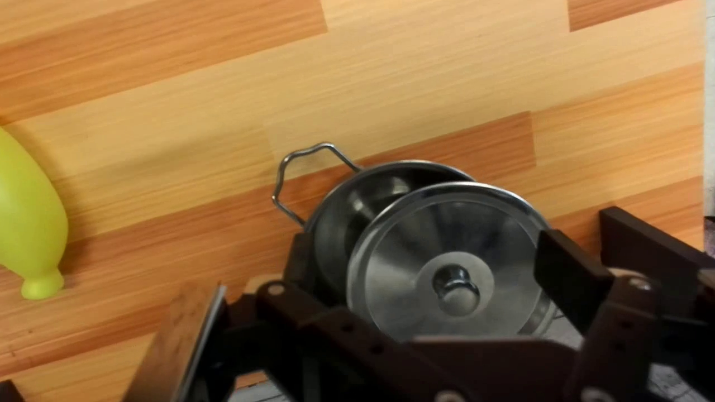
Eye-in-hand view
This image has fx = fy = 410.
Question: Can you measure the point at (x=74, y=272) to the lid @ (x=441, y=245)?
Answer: ~183 mm.

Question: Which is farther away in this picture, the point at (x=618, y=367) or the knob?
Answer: The knob.

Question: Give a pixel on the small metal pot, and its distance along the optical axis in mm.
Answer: (x=340, y=224), 196 mm

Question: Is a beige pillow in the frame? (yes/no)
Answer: No.

